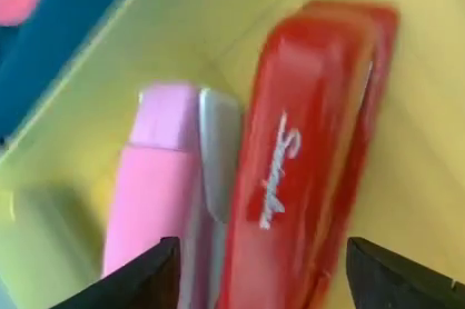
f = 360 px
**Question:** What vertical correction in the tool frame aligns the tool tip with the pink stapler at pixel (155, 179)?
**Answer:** From the hand camera's perspective, the pink stapler at pixel (155, 179) is offset from the gripper centerline by 1.3cm up.

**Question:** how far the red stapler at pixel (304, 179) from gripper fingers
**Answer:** Distance from the fingertips to the red stapler at pixel (304, 179): 2.6cm.

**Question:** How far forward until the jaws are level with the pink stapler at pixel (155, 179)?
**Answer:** The forward offset of the pink stapler at pixel (155, 179) from the gripper's fingertips along the gripper's pointing direction is 3.5cm.

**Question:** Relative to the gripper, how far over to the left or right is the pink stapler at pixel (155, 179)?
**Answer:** The left/right gap between the gripper fingers and the pink stapler at pixel (155, 179) measures 4.1cm to the left.

